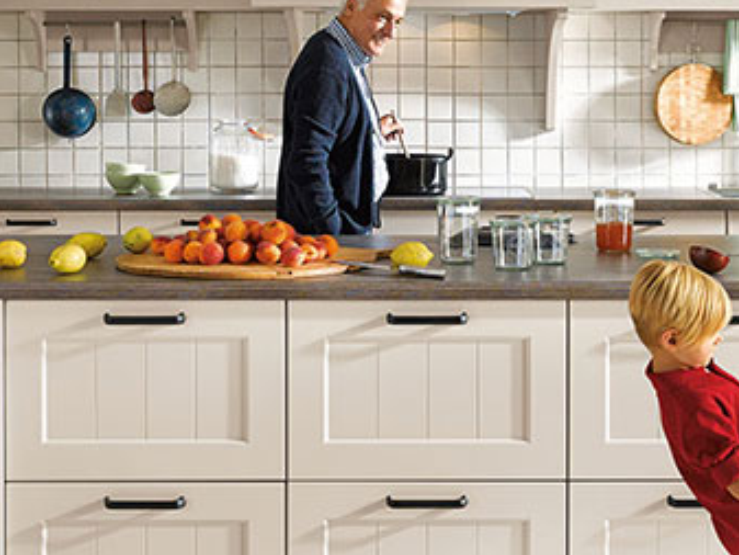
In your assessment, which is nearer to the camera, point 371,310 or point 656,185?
point 371,310

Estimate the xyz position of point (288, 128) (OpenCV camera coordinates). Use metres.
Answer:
(-0.19, -0.35, 4.18)

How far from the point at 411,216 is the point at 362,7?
62.6 inches

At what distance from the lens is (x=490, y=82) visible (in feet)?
20.2

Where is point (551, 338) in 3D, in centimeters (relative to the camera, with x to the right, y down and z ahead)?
(33, 11, 324)

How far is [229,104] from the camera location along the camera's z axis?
20.3ft

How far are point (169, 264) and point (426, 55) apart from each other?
9.63 ft

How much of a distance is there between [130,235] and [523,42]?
2806 millimetres

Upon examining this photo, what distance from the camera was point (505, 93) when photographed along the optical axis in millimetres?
6163

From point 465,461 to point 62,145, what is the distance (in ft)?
10.9

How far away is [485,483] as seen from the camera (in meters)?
3.26

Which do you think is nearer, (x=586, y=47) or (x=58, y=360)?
(x=58, y=360)

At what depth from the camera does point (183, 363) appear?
3234 millimetres

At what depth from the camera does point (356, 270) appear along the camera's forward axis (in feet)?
11.1

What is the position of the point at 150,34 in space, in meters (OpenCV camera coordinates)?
(-0.76, -0.85, 6.18)

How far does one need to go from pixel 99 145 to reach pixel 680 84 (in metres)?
2.04

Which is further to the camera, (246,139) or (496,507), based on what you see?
(246,139)

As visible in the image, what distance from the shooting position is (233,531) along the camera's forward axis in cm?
327

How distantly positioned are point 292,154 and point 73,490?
1168mm

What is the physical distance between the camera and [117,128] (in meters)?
6.21

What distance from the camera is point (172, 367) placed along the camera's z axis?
3.23 m
